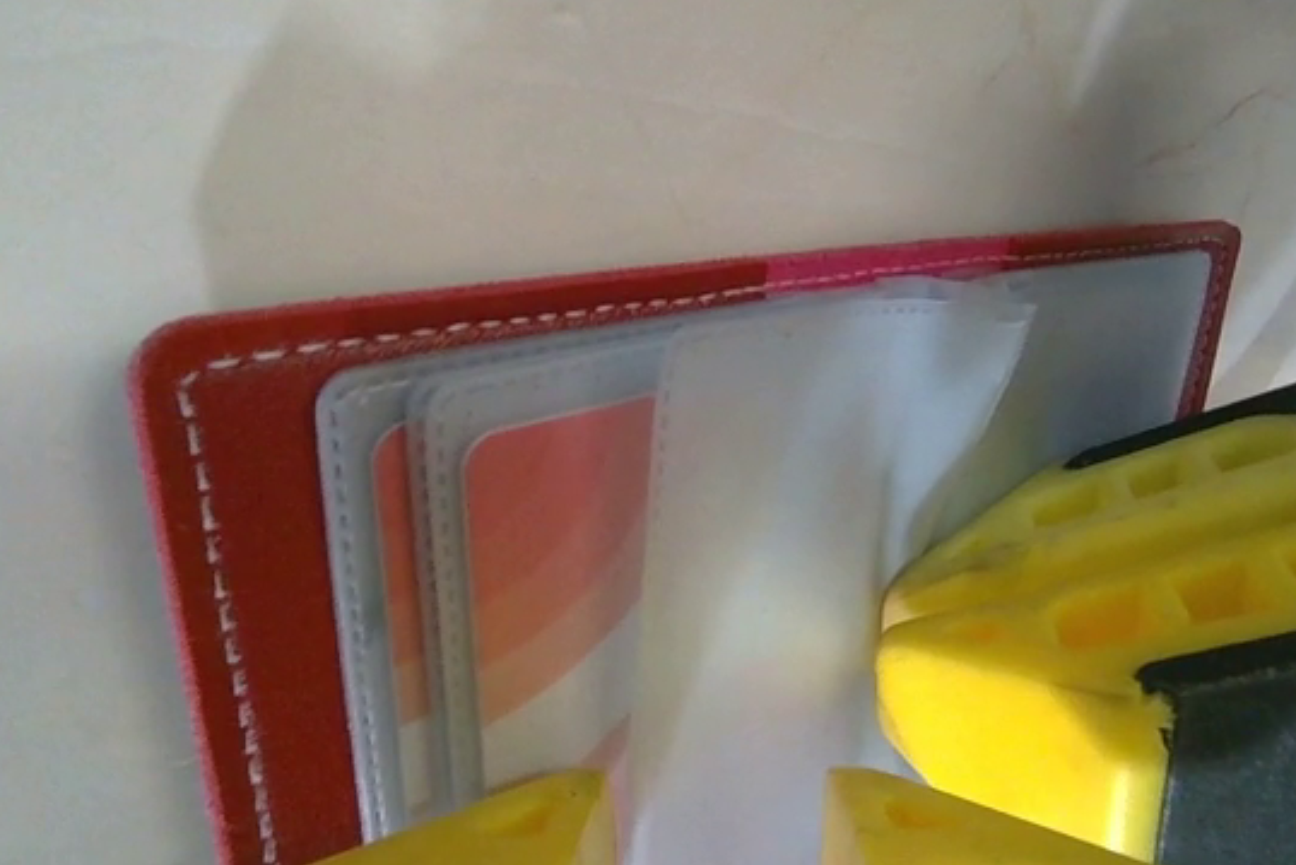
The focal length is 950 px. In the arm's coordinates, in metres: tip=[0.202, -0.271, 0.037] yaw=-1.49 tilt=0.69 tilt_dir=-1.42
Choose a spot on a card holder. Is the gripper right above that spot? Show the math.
Card holder: at (191, 586)
Going straight down, the gripper lands at: (636, 744)
Offset right in the picture ≈ -0.037 m
Offset up in the picture ≈ 0.033 m
Picture right, in the arm's axes = (cos(yaw), sin(yaw)) = (cos(-1.49), sin(-1.49)) = (0.081, -0.997)
Picture up, in the arm's axes = (-sin(yaw), cos(yaw)) = (0.997, 0.081)
Move = offset right * picture right + offset up * picture up = -0.037 * (0.081, -0.997) + 0.033 * (0.997, 0.081) = (0.030, 0.040) m
Target = tip + move = (0.202, -0.271) + (0.030, 0.040) = (0.232, -0.231) m
Distance to move = sqrt(0.030^2 + 0.040^2) = 0.050 m
Lined up (within 0.02 m)? 0.050 >= 0.02, so no
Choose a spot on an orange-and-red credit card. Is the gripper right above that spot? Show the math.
Orange-and-red credit card: at (533, 538)
Going straight down, the gripper lands at: (636, 744)
Offset right in the picture ≈ -0.010 m
Offset up in the picture ≈ 0.029 m
Picture right, in the arm's axes = (cos(yaw), sin(yaw)) = (cos(-1.49), sin(-1.49)) = (0.081, -0.997)
Picture up, in the arm's axes = (-sin(yaw), cos(yaw)) = (0.997, 0.081)
Move = offset right * picture right + offset up * picture up = -0.010 * (0.081, -0.997) + 0.029 * (0.997, 0.081) = (0.028, 0.012) m
Target = tip + move = (0.202, -0.271) + (0.028, 0.012) = (0.230, -0.259) m
Distance to move = sqrt(0.028^2 + 0.012^2) = 0.030 m
Lined up (within 0.02 m)? 0.030 >= 0.02, so no
